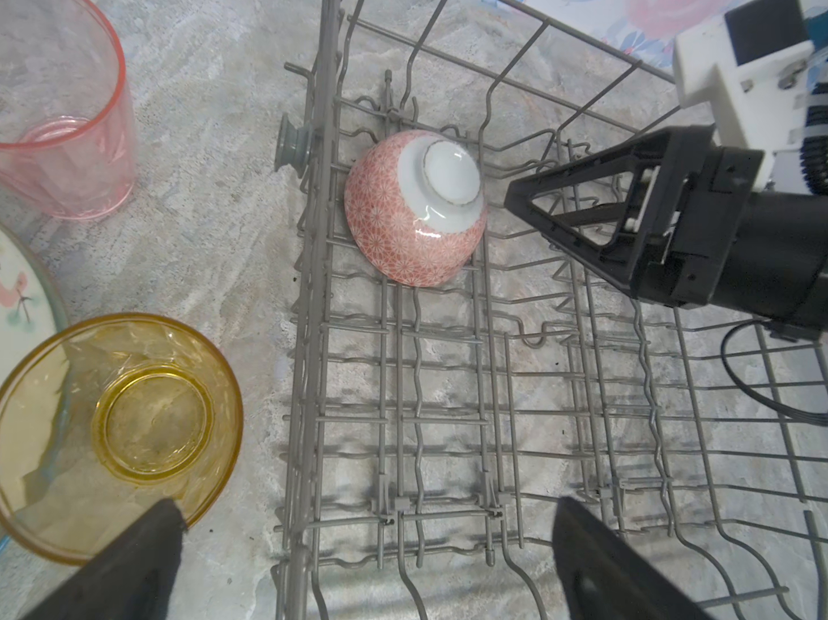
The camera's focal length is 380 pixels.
In a selfie-style mirrored version of this photo, is the yellow tumbler on the right side?

yes

Suppose the yellow tumbler and a cup placed at the exact middle of the image trade positions. Which way does the cup travel, left or right?

left

